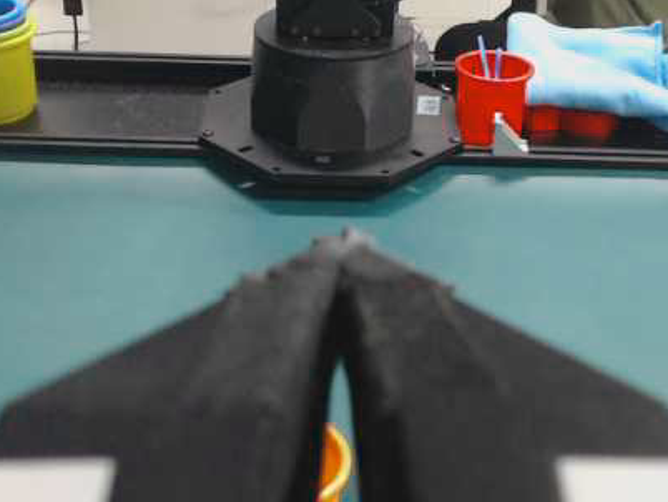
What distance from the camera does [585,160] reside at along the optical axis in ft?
2.68

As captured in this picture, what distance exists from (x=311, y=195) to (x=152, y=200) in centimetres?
11.5

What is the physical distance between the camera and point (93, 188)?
771 millimetres

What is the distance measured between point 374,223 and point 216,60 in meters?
0.29

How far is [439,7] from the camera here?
1617 mm

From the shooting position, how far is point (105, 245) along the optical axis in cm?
70.6

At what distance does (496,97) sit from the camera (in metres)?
0.83

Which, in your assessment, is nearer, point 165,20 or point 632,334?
point 632,334

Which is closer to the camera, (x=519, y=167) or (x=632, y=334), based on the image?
(x=632, y=334)

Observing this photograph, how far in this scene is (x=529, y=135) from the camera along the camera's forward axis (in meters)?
0.88

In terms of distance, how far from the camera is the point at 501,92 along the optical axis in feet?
2.72

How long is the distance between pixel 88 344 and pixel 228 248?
13.1cm

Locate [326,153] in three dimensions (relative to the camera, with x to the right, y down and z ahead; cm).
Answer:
(-0.5, -7.1, 77.4)

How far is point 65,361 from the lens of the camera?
601mm

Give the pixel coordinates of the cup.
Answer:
(331,494)

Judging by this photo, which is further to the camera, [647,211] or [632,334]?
[647,211]

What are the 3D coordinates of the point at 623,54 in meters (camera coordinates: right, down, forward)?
(0.266, -0.181, 0.971)

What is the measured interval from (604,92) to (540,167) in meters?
0.10
